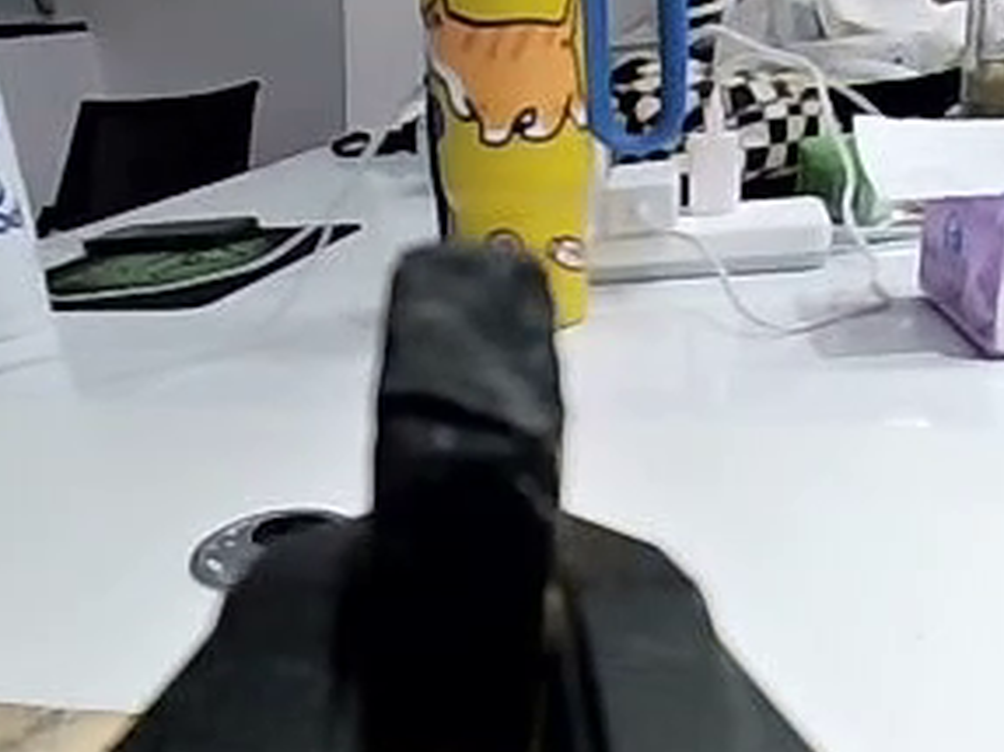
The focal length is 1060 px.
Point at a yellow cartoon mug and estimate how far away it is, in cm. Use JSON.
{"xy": [526, 117], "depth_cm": 46.6}
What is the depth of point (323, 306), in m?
0.561
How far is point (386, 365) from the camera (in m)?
0.073
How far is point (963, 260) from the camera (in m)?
0.419
